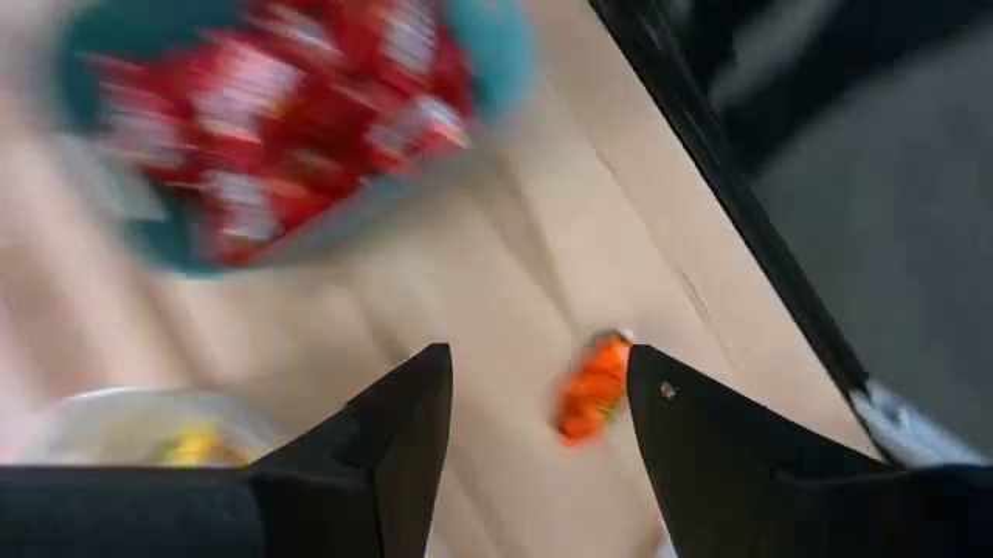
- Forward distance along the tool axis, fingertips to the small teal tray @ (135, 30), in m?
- around 0.173 m
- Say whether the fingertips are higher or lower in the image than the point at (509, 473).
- higher
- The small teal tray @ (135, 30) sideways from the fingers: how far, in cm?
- 18.9 cm to the left
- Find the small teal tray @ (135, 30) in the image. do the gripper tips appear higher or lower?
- lower
